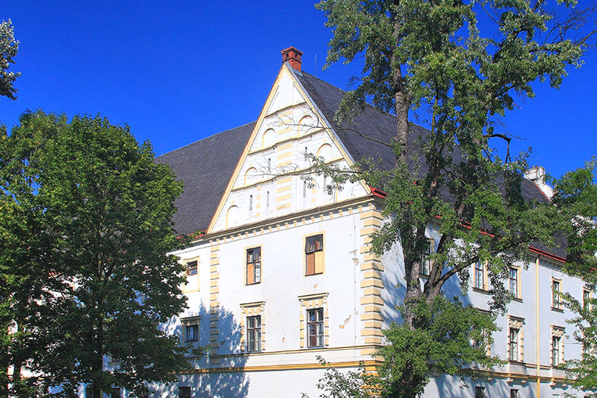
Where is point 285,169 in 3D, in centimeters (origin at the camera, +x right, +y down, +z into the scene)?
(-58, -138, 3258)

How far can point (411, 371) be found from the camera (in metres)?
21.1

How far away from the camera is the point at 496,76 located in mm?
21699

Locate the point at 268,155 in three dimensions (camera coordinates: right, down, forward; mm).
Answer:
(-1460, -2135, 33716)

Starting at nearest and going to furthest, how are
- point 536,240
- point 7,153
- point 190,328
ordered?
point 536,240, point 7,153, point 190,328

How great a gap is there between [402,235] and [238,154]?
2056cm

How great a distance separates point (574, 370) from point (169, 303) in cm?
1483

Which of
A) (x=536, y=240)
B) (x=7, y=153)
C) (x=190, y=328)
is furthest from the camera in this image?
(x=190, y=328)

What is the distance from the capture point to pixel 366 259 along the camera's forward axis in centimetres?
2837

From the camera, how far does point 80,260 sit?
24.7 m

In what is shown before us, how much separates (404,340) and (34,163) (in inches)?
707

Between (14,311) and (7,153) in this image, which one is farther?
(7,153)

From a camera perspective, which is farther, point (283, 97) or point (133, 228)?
point (283, 97)

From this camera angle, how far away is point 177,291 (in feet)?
85.9

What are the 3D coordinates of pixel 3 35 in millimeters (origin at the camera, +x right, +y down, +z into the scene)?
(-10630, -5875, 25016)

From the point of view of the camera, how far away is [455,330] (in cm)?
2057

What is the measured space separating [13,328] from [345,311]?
1924 cm

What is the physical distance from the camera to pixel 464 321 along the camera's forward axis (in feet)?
67.1

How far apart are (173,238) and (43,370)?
660cm

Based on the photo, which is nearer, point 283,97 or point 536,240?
point 536,240

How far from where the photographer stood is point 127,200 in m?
25.0

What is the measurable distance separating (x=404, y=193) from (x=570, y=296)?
8.02 metres

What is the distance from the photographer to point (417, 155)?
23168 millimetres
